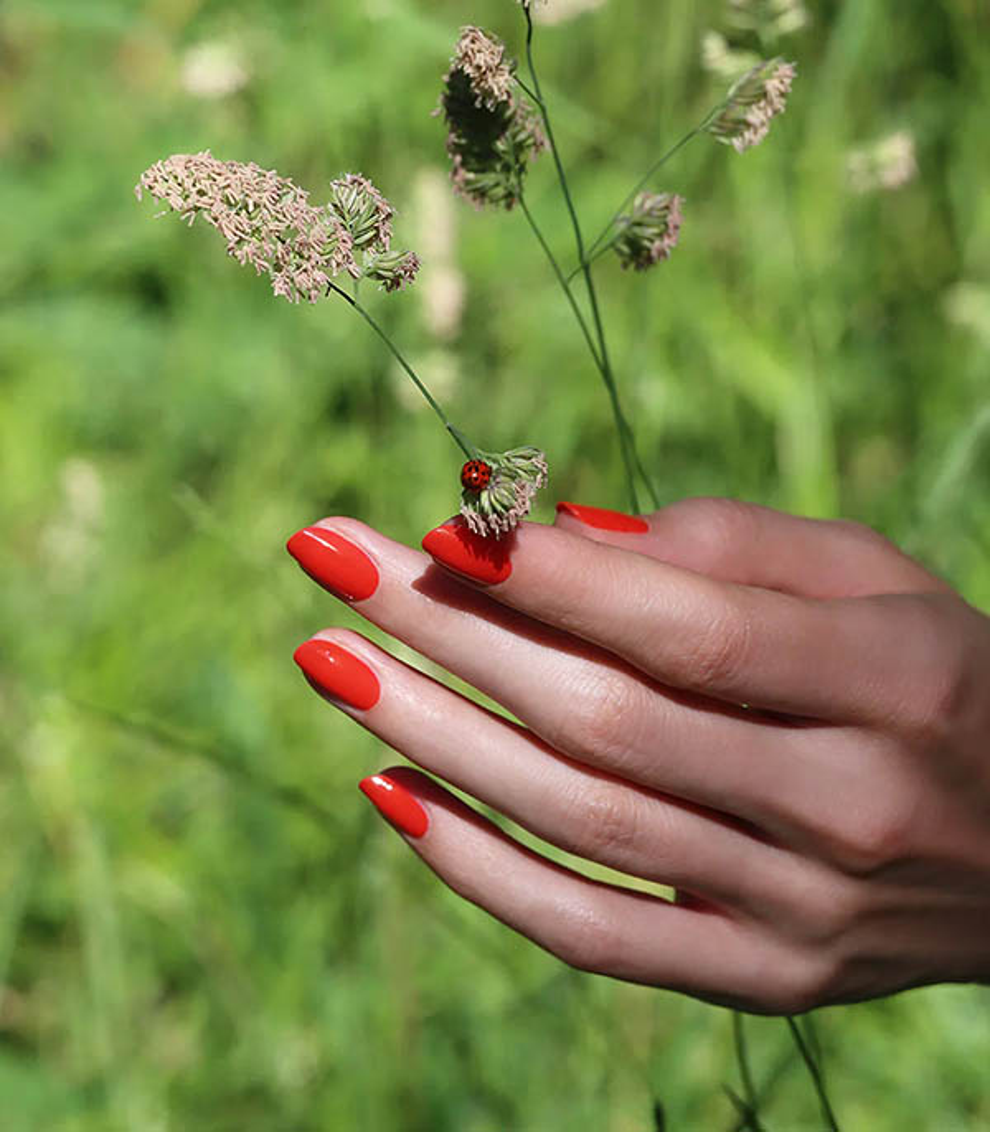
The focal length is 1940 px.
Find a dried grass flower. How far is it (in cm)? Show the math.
Pixel: (282, 223)
Edges: (144, 174), (414, 269)
Apparent size = sqrt((414 - 144)**2 + (269 - 174)**2) = 286 px
Physical size ~ 4.1 cm
Depth = focal length * physical size / apparent size = 1940 * 4.1 / 286 = 27.8 cm
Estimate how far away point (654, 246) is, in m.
0.329
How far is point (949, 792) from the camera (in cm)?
35.8
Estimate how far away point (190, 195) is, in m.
0.278
